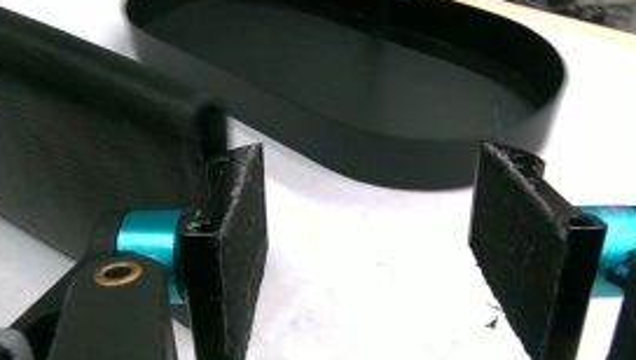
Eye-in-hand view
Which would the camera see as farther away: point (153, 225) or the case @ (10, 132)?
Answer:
The case @ (10, 132)
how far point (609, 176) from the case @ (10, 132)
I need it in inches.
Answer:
About 10.1in
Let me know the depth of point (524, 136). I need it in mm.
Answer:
About 232mm
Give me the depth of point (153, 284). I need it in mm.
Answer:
About 70mm
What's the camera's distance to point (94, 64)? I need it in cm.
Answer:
About 14.5cm
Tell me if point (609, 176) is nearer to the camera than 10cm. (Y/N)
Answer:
N
